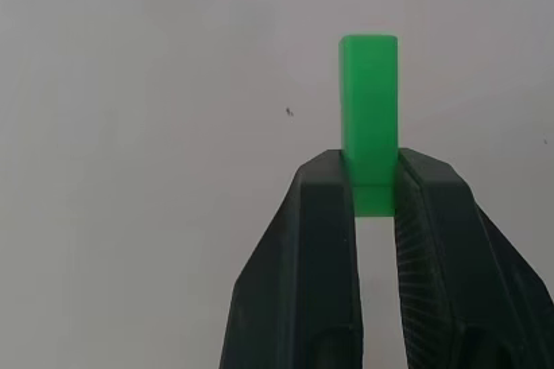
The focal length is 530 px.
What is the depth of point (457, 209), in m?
0.073
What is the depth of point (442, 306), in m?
0.062
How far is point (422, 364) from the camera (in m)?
0.072
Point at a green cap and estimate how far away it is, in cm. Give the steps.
Pixel: (368, 104)
Opposite edges: (368, 35), (368, 216)
Size in the image = 216 − 35 = 181 px
True size ≈ 3.2 cm
Distance = focal length × true size ÷ size in the image = 530 × 3.2 ÷ 181 = 9.4 cm
